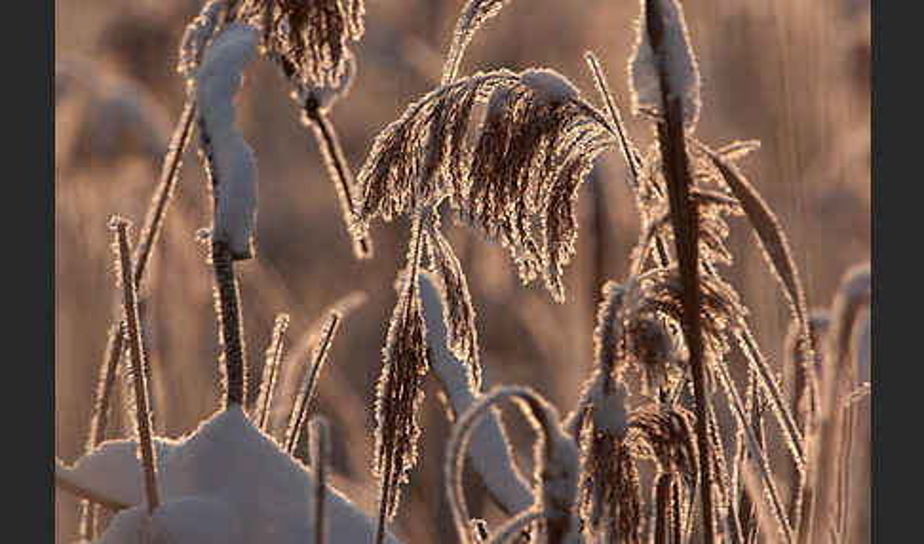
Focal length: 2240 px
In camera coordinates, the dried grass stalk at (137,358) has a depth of 125 cm.
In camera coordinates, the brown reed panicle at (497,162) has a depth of 133 cm.
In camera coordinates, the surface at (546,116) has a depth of 135 cm.
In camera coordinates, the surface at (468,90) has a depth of 135 cm.
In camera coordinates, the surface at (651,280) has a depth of 132 cm.
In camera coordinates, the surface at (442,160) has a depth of 134 cm.
